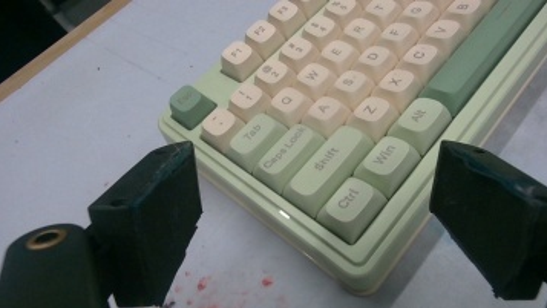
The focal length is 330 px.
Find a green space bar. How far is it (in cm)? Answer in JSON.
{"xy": [451, 88], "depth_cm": 13.8}
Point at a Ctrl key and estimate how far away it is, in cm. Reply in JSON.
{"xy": [347, 215], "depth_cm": 12.1}
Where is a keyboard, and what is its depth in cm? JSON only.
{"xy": [351, 80], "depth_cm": 15.4}
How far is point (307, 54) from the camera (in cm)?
16.9
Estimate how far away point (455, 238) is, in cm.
9.5
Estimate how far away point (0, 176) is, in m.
0.247
